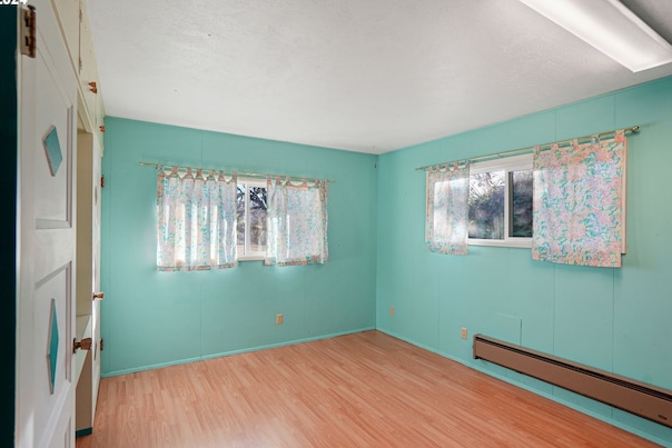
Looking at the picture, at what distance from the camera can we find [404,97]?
2783 millimetres

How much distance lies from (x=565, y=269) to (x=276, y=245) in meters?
2.85

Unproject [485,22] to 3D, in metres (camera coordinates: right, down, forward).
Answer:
(0.75, -1.00, 1.77)

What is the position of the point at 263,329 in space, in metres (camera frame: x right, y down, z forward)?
(-0.85, 1.23, 4.07)

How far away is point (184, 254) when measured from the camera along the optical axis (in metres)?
3.53

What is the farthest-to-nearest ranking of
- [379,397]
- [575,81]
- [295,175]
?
1. [295,175]
2. [379,397]
3. [575,81]

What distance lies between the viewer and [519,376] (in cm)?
319

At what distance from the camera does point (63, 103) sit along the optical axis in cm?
103

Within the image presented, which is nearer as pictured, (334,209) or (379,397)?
(379,397)

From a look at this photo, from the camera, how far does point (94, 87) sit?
199 centimetres

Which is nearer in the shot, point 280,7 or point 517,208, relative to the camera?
point 280,7

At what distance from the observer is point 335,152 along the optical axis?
464 cm

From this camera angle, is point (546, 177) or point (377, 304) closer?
point (546, 177)

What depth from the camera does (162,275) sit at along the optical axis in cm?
351

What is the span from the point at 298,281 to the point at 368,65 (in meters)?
2.80

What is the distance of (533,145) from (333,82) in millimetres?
1924

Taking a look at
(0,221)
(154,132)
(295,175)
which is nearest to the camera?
(0,221)

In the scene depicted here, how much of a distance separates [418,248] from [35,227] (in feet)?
12.9

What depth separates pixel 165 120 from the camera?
3414mm

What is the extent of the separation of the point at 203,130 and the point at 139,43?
1.78 metres

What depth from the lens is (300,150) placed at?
4.36 meters

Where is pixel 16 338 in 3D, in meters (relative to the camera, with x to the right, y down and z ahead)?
(-0.56, 0.20, 0.61)

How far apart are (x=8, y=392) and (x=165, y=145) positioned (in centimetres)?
335
